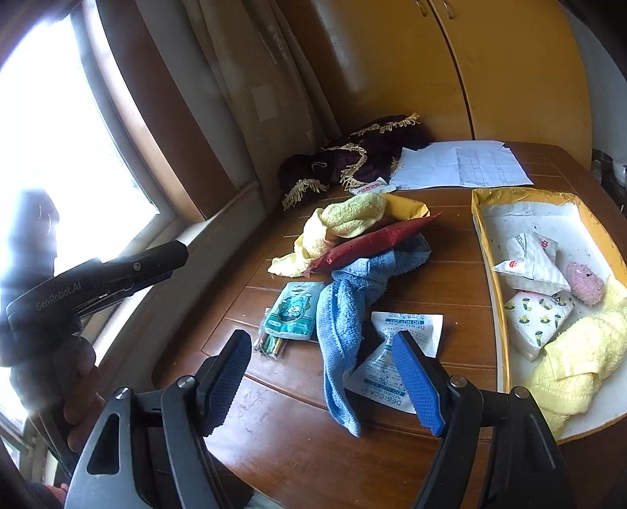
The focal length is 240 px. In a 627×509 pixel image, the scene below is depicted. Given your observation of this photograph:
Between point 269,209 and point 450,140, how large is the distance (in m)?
0.544

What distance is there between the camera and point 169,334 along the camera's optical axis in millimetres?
364

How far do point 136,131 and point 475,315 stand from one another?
2.030ft

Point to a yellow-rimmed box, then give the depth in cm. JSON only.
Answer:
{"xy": [483, 242], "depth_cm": 19.7}

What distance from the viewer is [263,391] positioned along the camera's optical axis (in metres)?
0.229

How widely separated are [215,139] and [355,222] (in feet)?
1.239

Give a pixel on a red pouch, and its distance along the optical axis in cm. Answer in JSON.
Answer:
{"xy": [376, 242], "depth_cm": 24.5}

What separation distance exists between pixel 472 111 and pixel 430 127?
0.141 m

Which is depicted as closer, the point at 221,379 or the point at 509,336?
the point at 221,379

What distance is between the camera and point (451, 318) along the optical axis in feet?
0.681

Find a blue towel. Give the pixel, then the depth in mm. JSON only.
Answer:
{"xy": [337, 329], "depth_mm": 205}

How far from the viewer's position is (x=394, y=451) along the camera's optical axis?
0.143 metres

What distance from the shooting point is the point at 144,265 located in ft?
0.379

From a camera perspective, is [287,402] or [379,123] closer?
[287,402]

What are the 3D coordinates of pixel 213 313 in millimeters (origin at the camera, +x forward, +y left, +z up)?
(363, 172, -73)

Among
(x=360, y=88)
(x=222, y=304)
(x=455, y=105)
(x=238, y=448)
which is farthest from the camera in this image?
(x=360, y=88)

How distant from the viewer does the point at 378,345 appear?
220mm

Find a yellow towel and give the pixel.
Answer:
(576, 360)

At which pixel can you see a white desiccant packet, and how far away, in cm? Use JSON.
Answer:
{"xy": [381, 372], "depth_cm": 18.2}

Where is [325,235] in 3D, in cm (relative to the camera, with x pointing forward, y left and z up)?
(27.5, -0.7, 3.8)

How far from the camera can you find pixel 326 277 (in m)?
0.323

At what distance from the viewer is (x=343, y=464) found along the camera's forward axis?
148 millimetres
